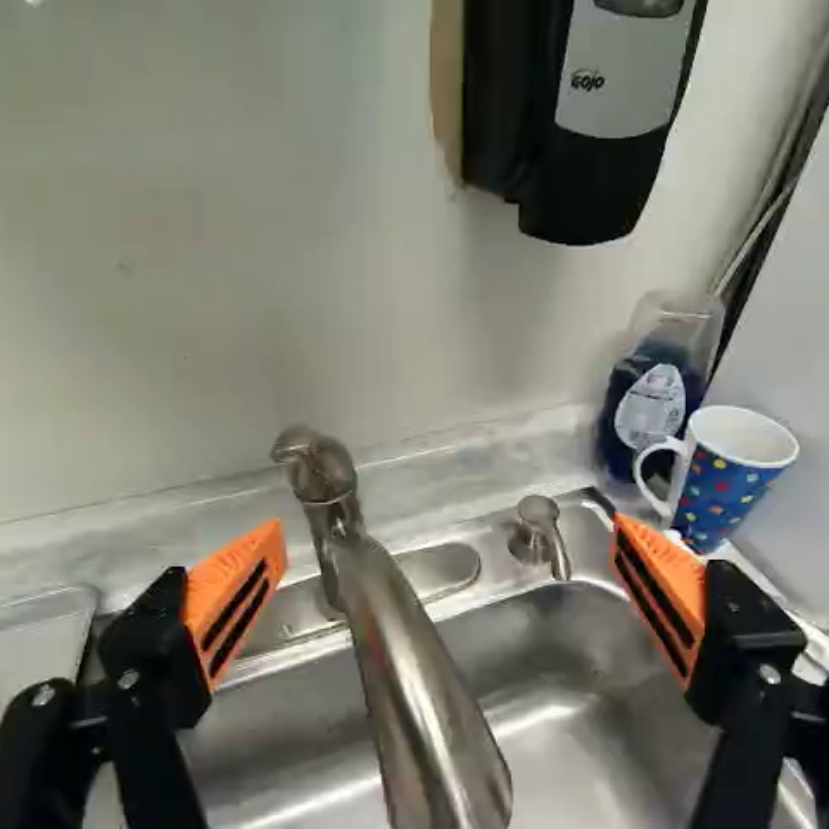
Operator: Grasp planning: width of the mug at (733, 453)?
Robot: 0.087 m
